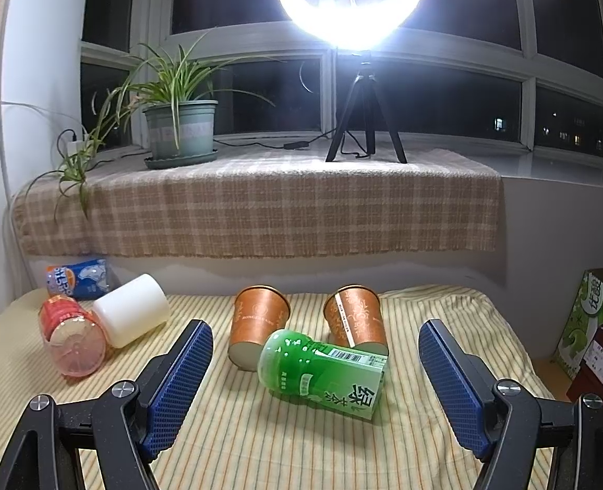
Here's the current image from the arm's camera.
(1) Farther one, pixel 298,39 or pixel 477,288?
Solution: pixel 298,39
(2) Let me know the depth of pixel 386,234.
Solution: 46.6cm
(3) Out of pixel 374,392 and pixel 558,407, which is closer in?
Solution: pixel 558,407
(4) depth from camera for pixel 364,227
Solution: 46.2cm
(5) Give the depth of pixel 121,320 relative to the camera.
Solution: 34.6cm
